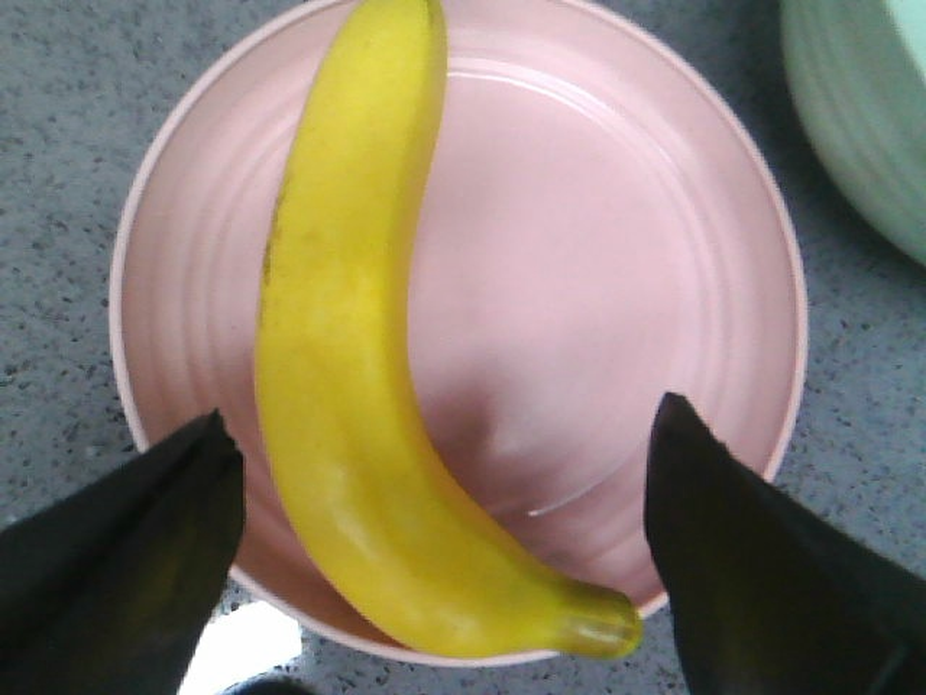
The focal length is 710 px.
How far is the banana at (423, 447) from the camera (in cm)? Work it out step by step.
Actual size ≈ 14.6 cm
Endpoints: (309, 96), (491, 655)
Size in pixels = √((491 - 309)² + (655 - 96)²) = 588 px
Depth = focal length × actual size / size in pixels = 710 × 14.6 / 588 = 17.6 cm
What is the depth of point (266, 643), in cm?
20.4
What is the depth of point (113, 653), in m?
0.07
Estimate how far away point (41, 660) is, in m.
0.06
